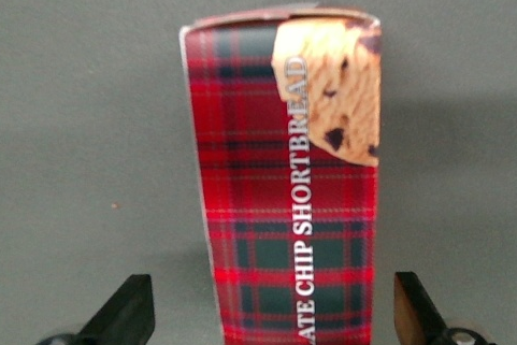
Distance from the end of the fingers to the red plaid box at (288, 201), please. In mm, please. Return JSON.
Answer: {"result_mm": 59}
